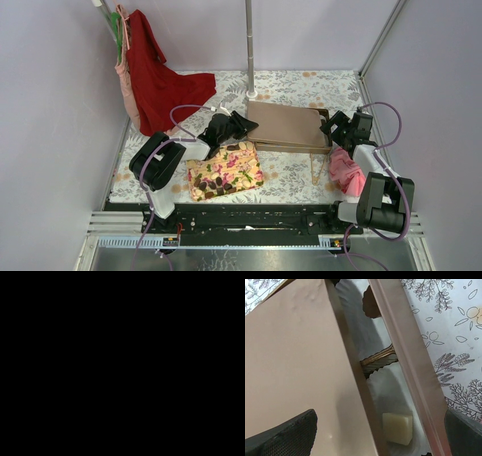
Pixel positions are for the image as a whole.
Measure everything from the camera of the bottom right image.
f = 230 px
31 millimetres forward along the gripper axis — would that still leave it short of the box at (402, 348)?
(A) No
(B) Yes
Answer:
B
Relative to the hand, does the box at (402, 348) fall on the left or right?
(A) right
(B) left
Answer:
A
